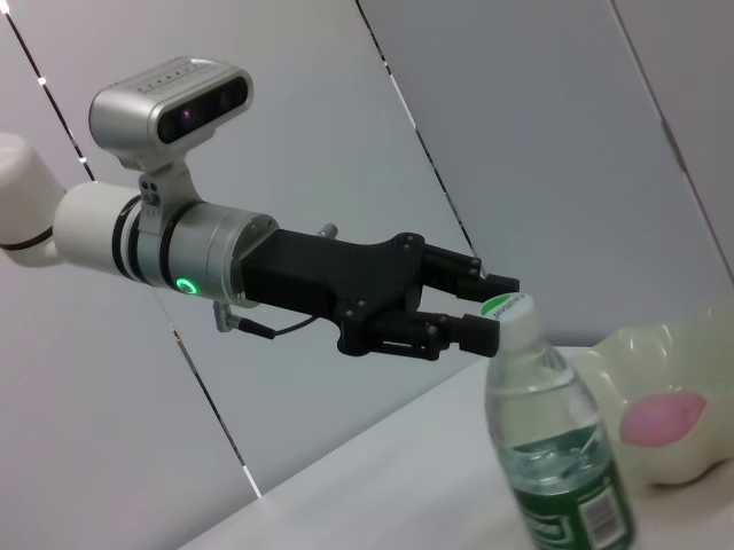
pixel 594,327 vs pixel 640,80 depth delta	8.7 inches
pixel 359,460 distance from lens	31.8 inches
pixel 141,339 camera depth	32.6 inches
